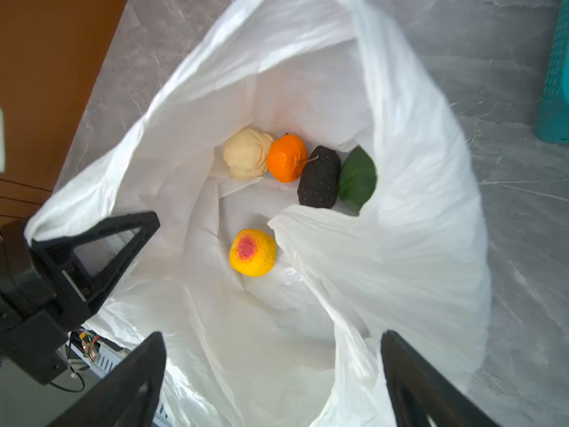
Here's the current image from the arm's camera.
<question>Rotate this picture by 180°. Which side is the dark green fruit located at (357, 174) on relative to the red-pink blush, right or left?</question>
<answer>left</answer>
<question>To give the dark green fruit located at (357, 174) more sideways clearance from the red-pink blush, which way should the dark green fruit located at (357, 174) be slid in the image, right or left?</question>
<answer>right</answer>
